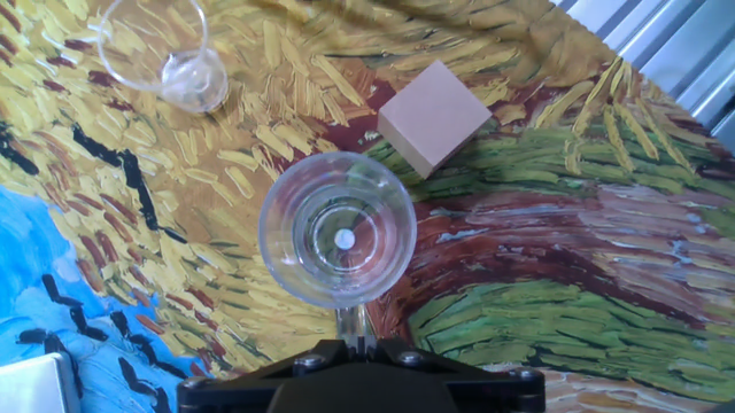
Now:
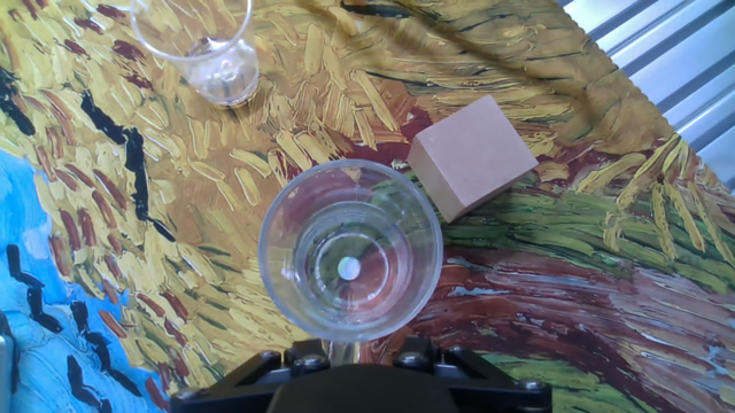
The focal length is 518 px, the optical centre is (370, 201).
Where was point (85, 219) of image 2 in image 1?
[103, 239]
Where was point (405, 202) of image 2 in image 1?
[377, 176]
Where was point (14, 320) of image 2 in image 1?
[65, 337]
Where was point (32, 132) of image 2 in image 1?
[36, 171]
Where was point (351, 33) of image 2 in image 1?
[304, 20]
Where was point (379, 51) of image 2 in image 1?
[333, 32]
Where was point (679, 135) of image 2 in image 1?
[621, 57]
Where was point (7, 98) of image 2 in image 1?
[5, 145]
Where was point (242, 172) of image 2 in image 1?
[233, 170]
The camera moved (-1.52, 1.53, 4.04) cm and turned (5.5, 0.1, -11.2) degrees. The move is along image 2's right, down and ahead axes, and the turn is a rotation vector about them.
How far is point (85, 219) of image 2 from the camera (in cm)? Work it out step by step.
In image 1: (103, 239)
Lens distortion: small
Without the rotation = (103, 239) rotated by (-5.5, -0.1, 11.2) degrees = (93, 236)
Parallax in y = 236 - 219 = 17 px
Pixels from centre = 236 - 201 = 35 px
Depth = (focal length * move down - pixels from centre * move ahead) / parallax = (518 * 1.53 - 35 * 4.04) / 17 = (792.54 - 141.4) / 17 = 651.14 / 17 = 38.3 cm
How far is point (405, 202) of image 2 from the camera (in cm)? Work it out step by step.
In image 1: (377, 176)
Lens distortion: small
Without the rotation = (377, 176) rotated by (-5.5, -0.1, 11.2) degrees = (376, 227)
Parallax in x = 376 - 405 = -29 px
Pixels from centre = 376 - 370 = 6 px
Depth = (focal length * move right - pixels from centre * move ahead) / parallax = (518 * (-1.52) - 6 * 4.04) / (-29) = (-787.36 - 24.24) / (-29) = -811.6 / (-29) = 28.0 cm
